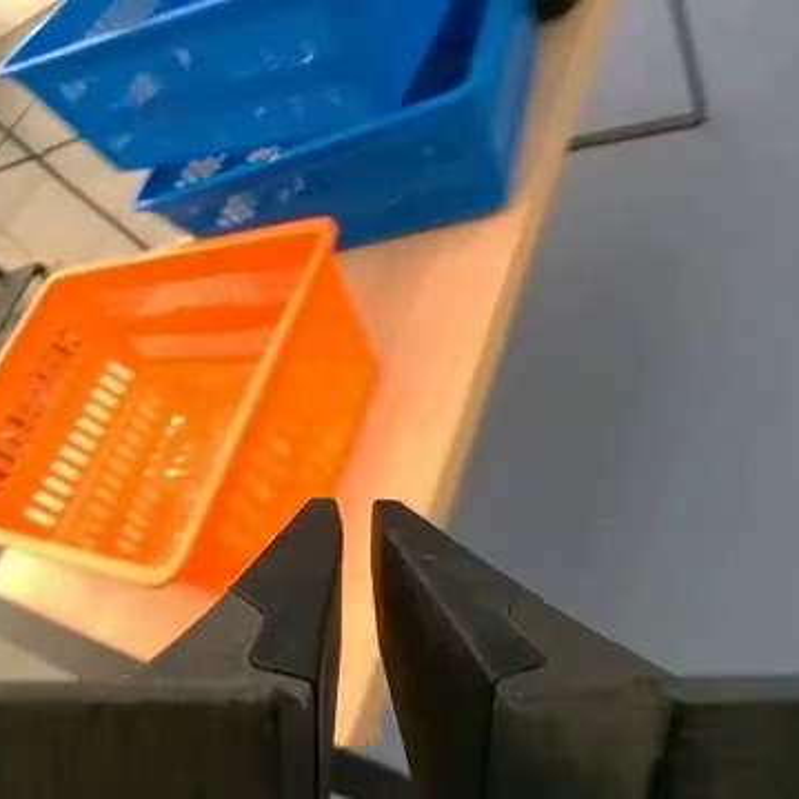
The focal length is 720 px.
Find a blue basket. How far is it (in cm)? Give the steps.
Location: (185, 78)
Endpoints: (25, 84), (409, 84)
Apparent span = 409 - 25 = 384 px
Actual span ≈ 13.7 cm
Depth = focal length × actual span / apparent span = 720 × 13.7 / 384 = 25.7 cm
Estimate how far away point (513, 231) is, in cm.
24.4
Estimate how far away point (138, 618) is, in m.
0.249
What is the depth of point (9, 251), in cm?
361.5
